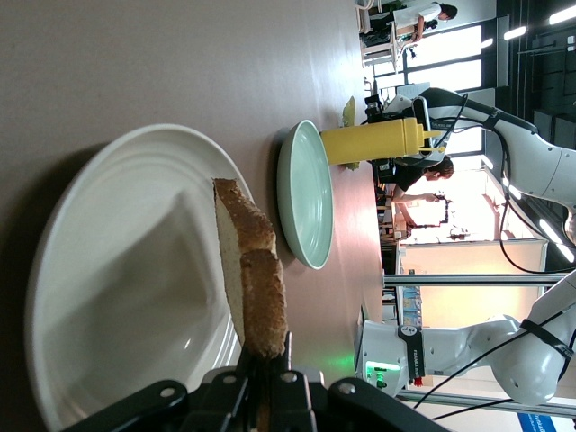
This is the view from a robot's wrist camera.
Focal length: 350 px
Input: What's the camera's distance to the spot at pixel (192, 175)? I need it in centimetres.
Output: 24.8 centimetres
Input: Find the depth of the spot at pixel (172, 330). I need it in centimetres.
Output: 21.8 centimetres
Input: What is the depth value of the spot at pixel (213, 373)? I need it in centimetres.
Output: 13.1 centimetres
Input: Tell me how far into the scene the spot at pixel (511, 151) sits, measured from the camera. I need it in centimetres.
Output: 69.2 centimetres
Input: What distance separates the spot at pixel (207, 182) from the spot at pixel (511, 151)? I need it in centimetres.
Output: 67.1 centimetres
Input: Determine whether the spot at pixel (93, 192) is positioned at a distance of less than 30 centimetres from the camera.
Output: Yes
